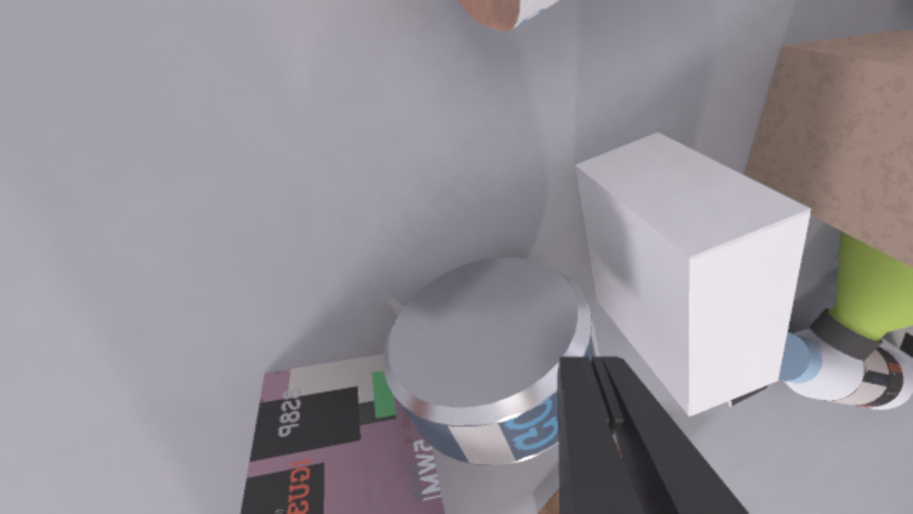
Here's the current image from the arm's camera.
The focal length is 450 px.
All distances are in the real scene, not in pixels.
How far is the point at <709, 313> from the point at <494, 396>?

7.7 cm

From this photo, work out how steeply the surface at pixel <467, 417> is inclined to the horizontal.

48 degrees

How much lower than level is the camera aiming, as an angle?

55 degrees

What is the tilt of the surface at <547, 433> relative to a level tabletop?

9 degrees

